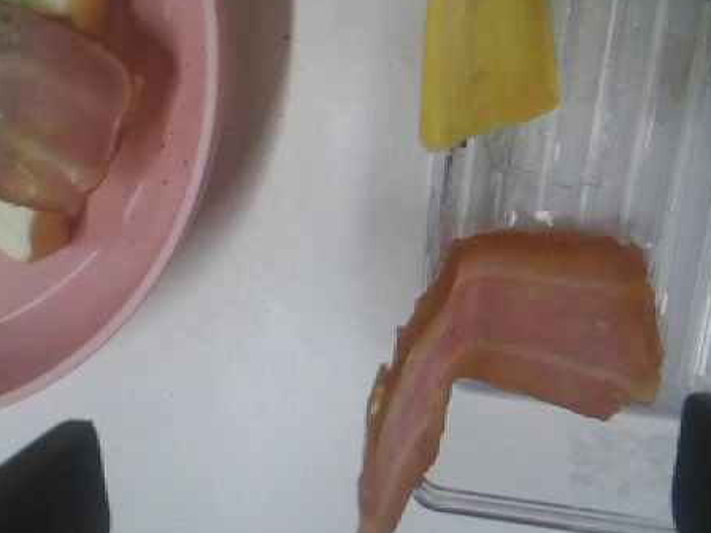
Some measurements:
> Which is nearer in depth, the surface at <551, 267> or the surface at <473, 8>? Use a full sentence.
Measured from the camera, the closer of the surface at <551, 267> and the surface at <473, 8> is the surface at <473, 8>.
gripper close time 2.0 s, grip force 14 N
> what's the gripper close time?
2.0 s
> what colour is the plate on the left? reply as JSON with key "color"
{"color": "pink"}
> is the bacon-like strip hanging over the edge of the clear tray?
Yes, part of it hangs over the tray's edge.
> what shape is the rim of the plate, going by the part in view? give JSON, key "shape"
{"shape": "round"}
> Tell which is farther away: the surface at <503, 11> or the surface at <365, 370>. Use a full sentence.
For the surface at <503, 11> versus the surface at <365, 370>, the deeper object is the surface at <365, 370>.
